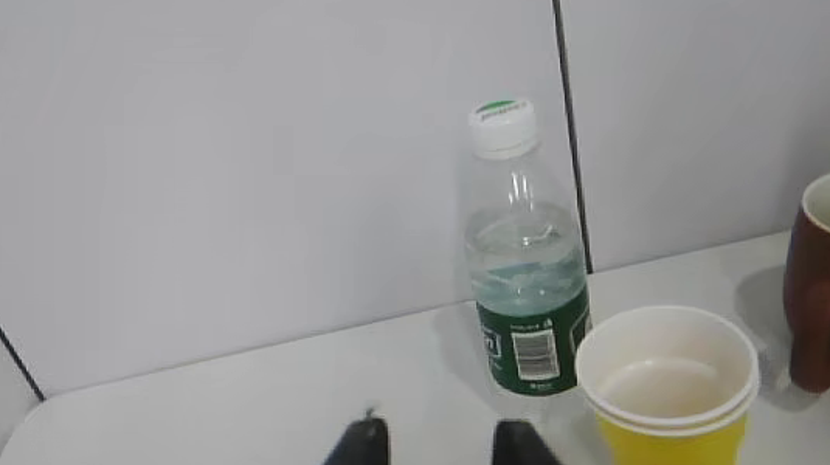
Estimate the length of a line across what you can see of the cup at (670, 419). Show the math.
Real size ≈ 6.1 cm
Edge pixels: (609, 442), (757, 387)
Apparent size = √((757 - 609)² + (442 - 387)²) = 158 px
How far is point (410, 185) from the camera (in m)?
0.477
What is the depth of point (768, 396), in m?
0.396
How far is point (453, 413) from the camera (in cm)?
43.5
